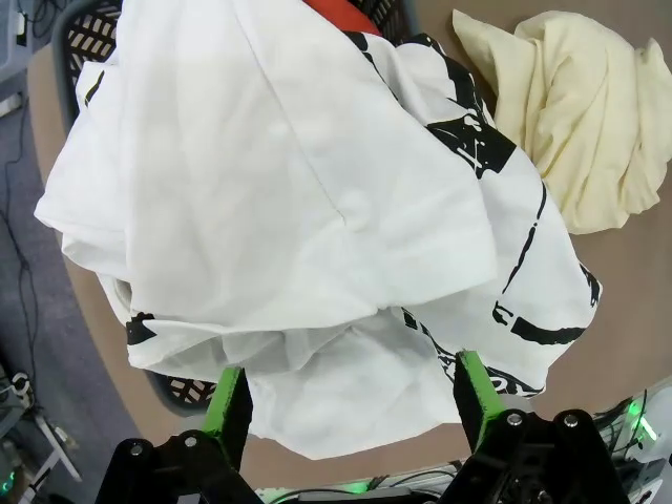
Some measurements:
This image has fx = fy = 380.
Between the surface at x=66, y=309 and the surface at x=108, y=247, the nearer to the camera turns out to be the surface at x=108, y=247.
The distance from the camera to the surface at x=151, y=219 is 11.7 cm.
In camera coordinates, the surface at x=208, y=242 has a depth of 11.6 cm.
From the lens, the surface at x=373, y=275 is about 11.3 cm away.
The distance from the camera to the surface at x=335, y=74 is 10.7 cm.
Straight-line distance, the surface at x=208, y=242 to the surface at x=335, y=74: 6.5 cm.
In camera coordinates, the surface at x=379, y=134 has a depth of 10.9 cm.
